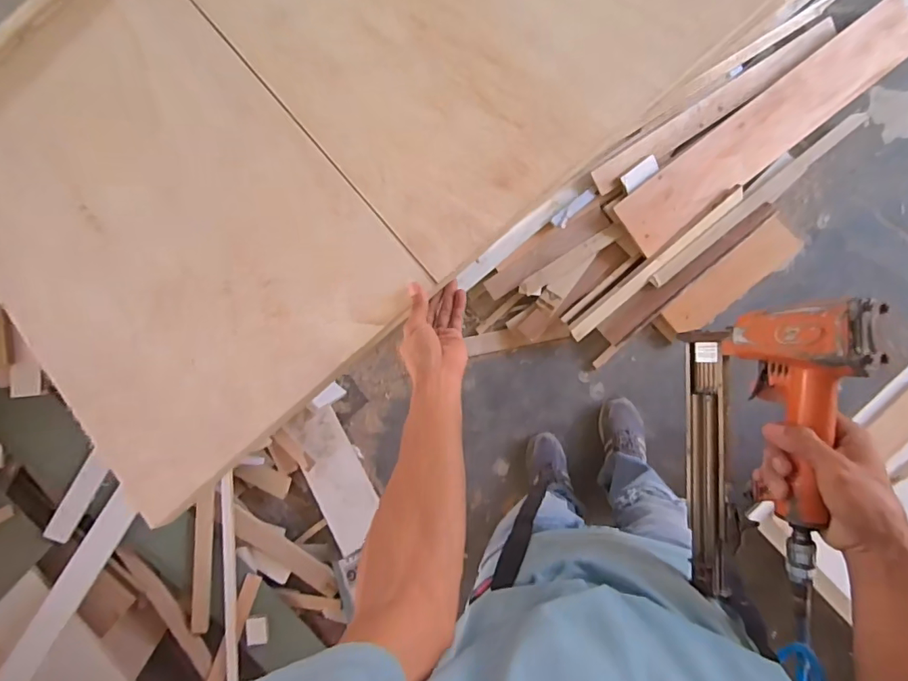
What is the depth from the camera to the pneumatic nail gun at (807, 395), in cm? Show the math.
Edges: (714, 330), (714, 594)
Physical size across the line of sight ≈ 24.8 cm
Size in the image = 594 - 330 = 264 px
Focal length ≈ 510 px
Depth = focal length × physical size / size in the image = 510 × 24.8 / 264 = 47.9 cm
